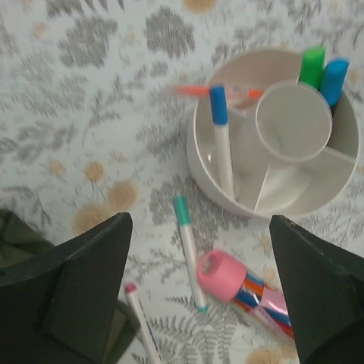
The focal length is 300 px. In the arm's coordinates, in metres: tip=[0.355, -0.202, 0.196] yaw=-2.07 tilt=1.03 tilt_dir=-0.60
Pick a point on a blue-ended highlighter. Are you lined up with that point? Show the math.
Blue-ended highlighter: pixel (334, 80)
Where the gripper would land if lowered vertically: (173, 224)
Offset right in the image: about 0.121 m
Offset up in the image: about 0.117 m
Image right, in the arm's axes = (cos(yaw), sin(yaw)) = (cos(-2.07), sin(-2.07)) = (-0.479, -0.878)
Image up, in the arm's axes = (-sin(yaw), cos(yaw)) = (0.878, -0.479)
Move = offset right * image right + offset up * image up = 0.121 * (-0.479, -0.878) + 0.117 * (0.878, -0.479) = (0.045, -0.162) m
Goal = tip + move = (0.355, -0.202) + (0.045, -0.162) = (0.400, -0.364) m
Length of the move = sqrt(0.045^2 + (-0.162)^2) = 0.168 m
Lined up (within 0.02 m)? 0.168 >= 0.02, so no
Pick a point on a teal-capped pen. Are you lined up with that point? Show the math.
Teal-capped pen: pixel (189, 254)
Where the gripper would land if lowered vertically: (173, 224)
Offset right in the image: about 0.018 m
Offset up in the image: about -0.031 m
Image right, in the arm's axes = (cos(yaw), sin(yaw)) = (cos(-2.07), sin(-2.07)) = (-0.479, -0.878)
Image up, in the arm's axes = (-sin(yaw), cos(yaw)) = (0.878, -0.479)
Move = offset right * image right + offset up * image up = 0.018 * (-0.479, -0.878) + (-0.031) * (0.878, -0.479) = (-0.036, -0.001) m
Goal = tip + move = (0.355, -0.202) + (-0.036, -0.001) = (0.319, -0.203) m
Length of the move = sqrt((-0.036)^2 + (-0.001)^2) = 0.036 m
Lined up (within 0.02 m)? 0.036 >= 0.02, so no
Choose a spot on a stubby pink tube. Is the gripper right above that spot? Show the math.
Stubby pink tube: pixel (246, 292)
Where the gripper would land if lowered vertically: (173, 224)
Offset right in the image: about 0.069 m
Offset up in the image: about -0.065 m
Image right, in the arm's axes = (cos(yaw), sin(yaw)) = (cos(-2.07), sin(-2.07)) = (-0.479, -0.878)
Image up, in the arm's axes = (-sin(yaw), cos(yaw)) = (0.878, -0.479)
Move = offset right * image right + offset up * image up = 0.069 * (-0.479, -0.878) + (-0.065) * (0.878, -0.479) = (-0.090, -0.029) m
Goal = tip + move = (0.355, -0.202) + (-0.090, -0.029) = (0.265, -0.231) m
Length of the move = sqrt((-0.090)^2 + (-0.029)^2) = 0.095 m
Lined up (within 0.02 m)? 0.095 >= 0.02, so no
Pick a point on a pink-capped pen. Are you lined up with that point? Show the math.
Pink-capped pen: pixel (142, 322)
Where the gripper would land if lowered vertically: (173, 224)
Offset right in the image: about -0.030 m
Offset up in the image: about -0.100 m
Image right, in the arm's axes = (cos(yaw), sin(yaw)) = (cos(-2.07), sin(-2.07)) = (-0.479, -0.878)
Image up, in the arm's axes = (-sin(yaw), cos(yaw)) = (0.878, -0.479)
Move = offset right * image right + offset up * image up = -0.030 * (-0.479, -0.878) + (-0.100) * (0.878, -0.479) = (-0.073, 0.074) m
Goal = tip + move = (0.355, -0.202) + (-0.073, 0.074) = (0.282, -0.128) m
Length of the move = sqrt((-0.073)^2 + 0.074^2) = 0.104 m
Lined up (within 0.02 m)? 0.104 >= 0.02, so no
